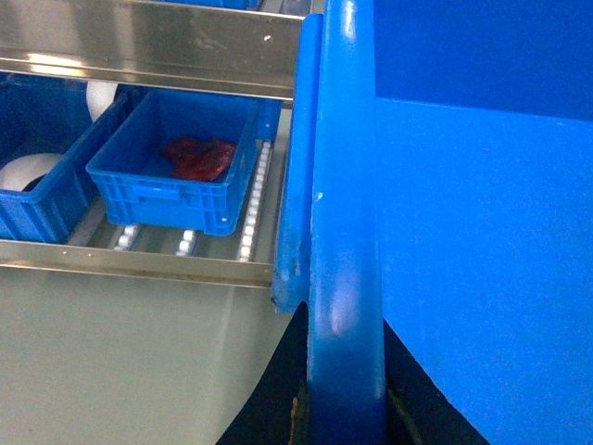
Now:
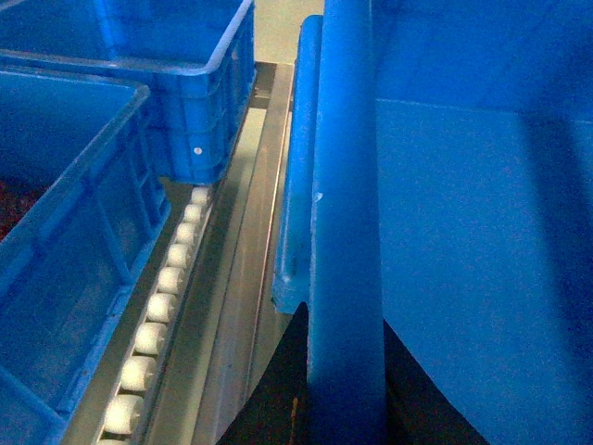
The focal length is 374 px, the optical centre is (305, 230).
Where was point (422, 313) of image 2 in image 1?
[419, 315]
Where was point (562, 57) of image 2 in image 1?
[558, 62]
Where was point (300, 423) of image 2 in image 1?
on the gripper
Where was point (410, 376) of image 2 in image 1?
on the gripper
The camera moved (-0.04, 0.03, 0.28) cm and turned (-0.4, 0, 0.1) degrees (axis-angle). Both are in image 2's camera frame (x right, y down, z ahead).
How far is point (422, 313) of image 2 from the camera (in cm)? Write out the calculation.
In image 1: (419, 315)
Lens distortion: small
With the camera's turn undone = (419, 315) rotated by (0.4, 0, -0.1) degrees = (419, 312)
Parallax in x = 419 − 422 = -3 px, too small to triangulate
Depth by eye ≈ 23.6 cm
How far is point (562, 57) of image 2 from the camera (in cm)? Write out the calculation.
In image 1: (558, 62)
Lens distortion: small
With the camera's turn undone = (558, 62) rotated by (0.4, 0, -0.1) degrees = (559, 58)
Parallax in x = 559 − 562 = -3 px, too small to triangulate
Depth by eye ≈ 28.4 cm
